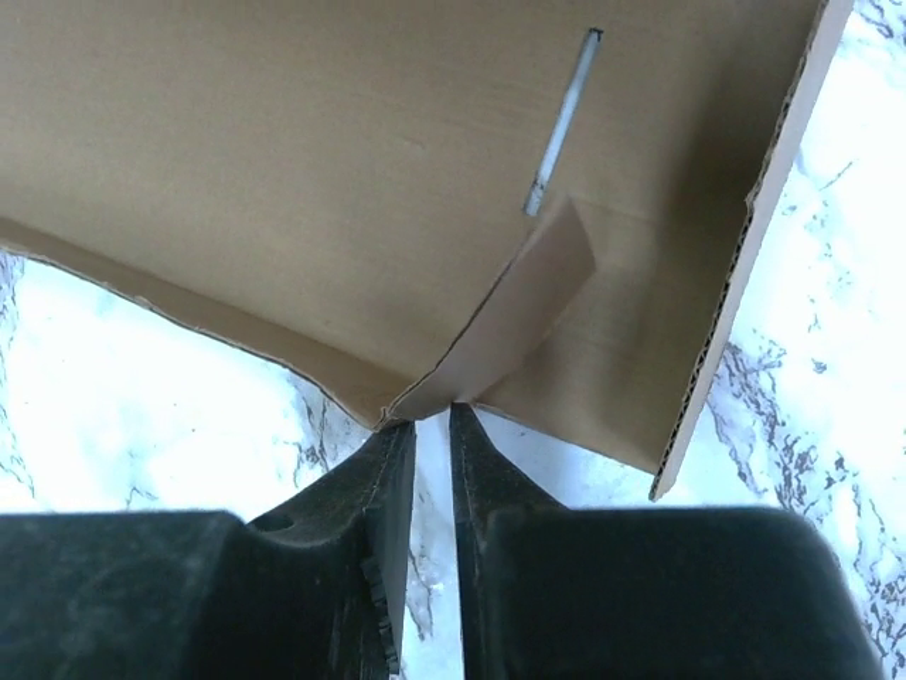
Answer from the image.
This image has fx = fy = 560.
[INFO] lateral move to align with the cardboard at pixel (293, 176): 48 millimetres left.
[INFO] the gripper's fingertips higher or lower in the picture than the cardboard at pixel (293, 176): Lower.
